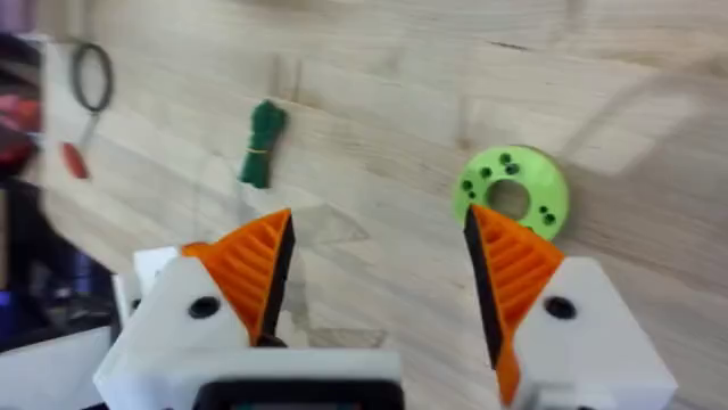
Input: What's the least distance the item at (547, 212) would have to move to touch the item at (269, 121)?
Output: ~211 mm.
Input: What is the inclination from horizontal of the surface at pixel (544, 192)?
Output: ~2°.
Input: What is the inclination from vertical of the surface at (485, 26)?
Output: ~90°.
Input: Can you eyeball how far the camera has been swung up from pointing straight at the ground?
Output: ~33°.
